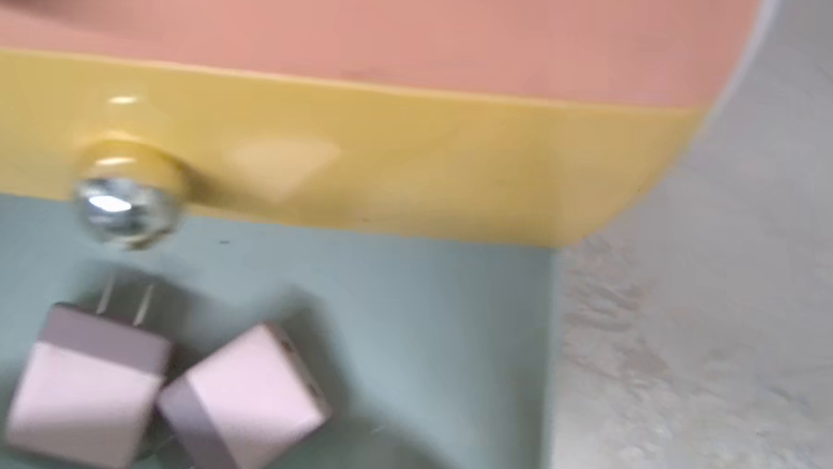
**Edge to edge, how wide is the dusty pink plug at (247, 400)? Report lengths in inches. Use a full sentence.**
The dusty pink plug at (247, 400) has a width of 1.9 in.

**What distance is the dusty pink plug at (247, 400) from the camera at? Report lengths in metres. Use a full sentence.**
Along the camera's viewing axis, the dusty pink plug at (247, 400) is 0.220 m out.

